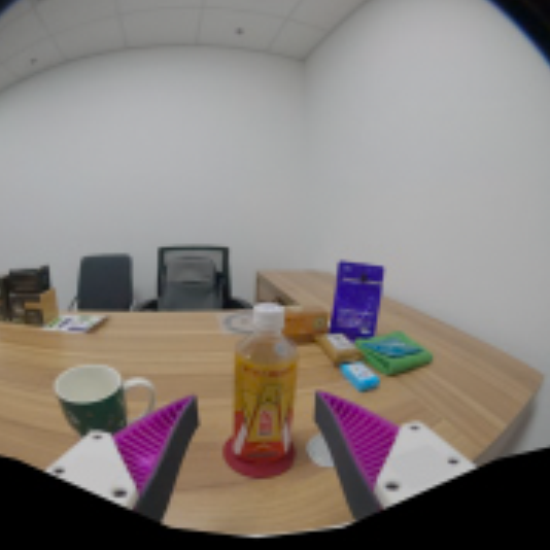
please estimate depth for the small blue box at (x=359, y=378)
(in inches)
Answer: Around 17 in.
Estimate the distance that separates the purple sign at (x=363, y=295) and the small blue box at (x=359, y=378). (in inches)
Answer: Around 10 in.
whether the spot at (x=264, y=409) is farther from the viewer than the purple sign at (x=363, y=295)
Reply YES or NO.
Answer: NO.
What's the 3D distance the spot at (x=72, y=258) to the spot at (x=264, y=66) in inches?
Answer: Around 81 in.
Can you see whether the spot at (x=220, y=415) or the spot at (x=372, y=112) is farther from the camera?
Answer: The spot at (x=372, y=112).
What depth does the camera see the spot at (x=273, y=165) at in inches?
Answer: Around 73 in.
